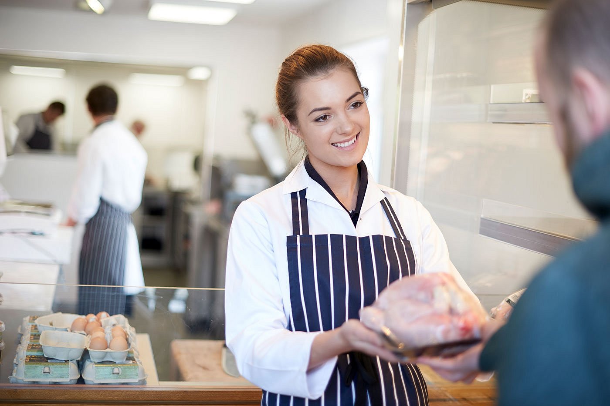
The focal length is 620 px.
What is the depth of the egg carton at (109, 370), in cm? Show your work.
Endpoints: (81, 372), (145, 373)
True size ≈ 15.2 cm
Size in pixels = sqrt((145 - 81)^2 + (373 - 372)^2) = 64 px
Depth = focal length * true size / size in pixels = 620 * 15.2 / 64 = 147.2 cm
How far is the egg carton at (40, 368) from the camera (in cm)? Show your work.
Endpoints: (12, 371), (80, 372)
True size ≈ 15.7 cm
Size in pixels = sqrt((80 - 12)^2 + (372 - 371)^2) = 68 px
Depth = focal length * true size / size in pixels = 620 * 15.7 / 68 = 143.1 cm
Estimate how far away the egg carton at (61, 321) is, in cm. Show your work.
Endpoints: (36, 318), (81, 316)
True size ≈ 11.4 cm
Size in pixels = sqrt((81 - 36)^2 + (318 - 316)^2) = 45 px
Depth = focal length * true size / size in pixels = 620 * 11.4 / 45 = 157.1 cm
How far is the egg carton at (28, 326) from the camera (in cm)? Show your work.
Endpoints: (17, 330), (38, 330)
True size ≈ 5.2 cm
Size in pixels = 38 - 17 = 21 px
Depth = focal length * true size / size in pixels = 620 * 5.2 / 21 = 153.5 cm
